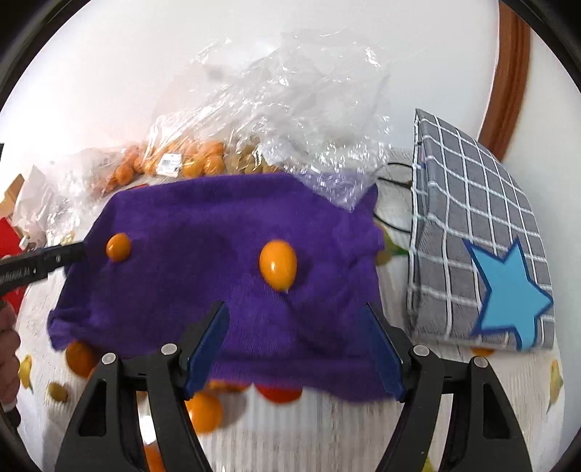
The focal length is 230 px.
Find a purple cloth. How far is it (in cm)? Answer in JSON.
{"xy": [198, 235], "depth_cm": 23.3}
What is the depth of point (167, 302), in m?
0.18
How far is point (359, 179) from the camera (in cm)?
20.9
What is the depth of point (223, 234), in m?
0.23
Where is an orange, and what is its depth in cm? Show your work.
Location: (277, 261)
Edge pixels: (278, 240), (278, 291)
Size in pixels = 291 - 240 = 51 px
Real size ≈ 4.2 cm
Distance from the camera = focal length · real size / size in pixels = 230 · 4.2 / 51 = 18.9 cm
